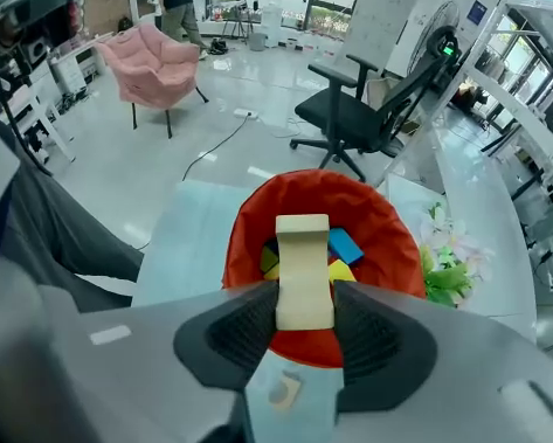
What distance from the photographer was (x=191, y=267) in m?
0.313

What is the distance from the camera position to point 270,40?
234.8cm

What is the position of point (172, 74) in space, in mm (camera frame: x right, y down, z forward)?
(-925, -1154, 1078)

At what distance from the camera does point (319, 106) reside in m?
0.850

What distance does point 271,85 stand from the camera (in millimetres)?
1748

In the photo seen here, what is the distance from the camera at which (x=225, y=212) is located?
35.9 cm

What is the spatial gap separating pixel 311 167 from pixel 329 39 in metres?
2.970

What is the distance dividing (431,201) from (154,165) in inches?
81.32

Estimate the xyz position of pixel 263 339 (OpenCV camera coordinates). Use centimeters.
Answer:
(-1.0, 7.6, 10.5)

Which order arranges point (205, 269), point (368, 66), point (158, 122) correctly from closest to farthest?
point (205, 269) < point (368, 66) < point (158, 122)

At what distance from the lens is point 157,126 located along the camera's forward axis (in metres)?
1.340

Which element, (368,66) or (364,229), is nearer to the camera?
(364,229)

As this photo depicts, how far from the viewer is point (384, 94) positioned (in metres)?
1.908

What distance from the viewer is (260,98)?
160.0 centimetres

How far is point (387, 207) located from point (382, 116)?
0.787 m

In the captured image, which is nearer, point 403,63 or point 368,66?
point 368,66

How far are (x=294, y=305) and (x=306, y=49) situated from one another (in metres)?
3.936

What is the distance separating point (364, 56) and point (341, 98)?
262.7 cm

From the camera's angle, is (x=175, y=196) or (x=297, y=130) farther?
(x=297, y=130)

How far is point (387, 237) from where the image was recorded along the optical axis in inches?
6.79

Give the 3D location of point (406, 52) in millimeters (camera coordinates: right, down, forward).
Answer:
(2129, -2905, 1633)

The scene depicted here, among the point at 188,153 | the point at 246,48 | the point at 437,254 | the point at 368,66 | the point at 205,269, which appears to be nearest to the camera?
the point at 437,254

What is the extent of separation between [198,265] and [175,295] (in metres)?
0.065
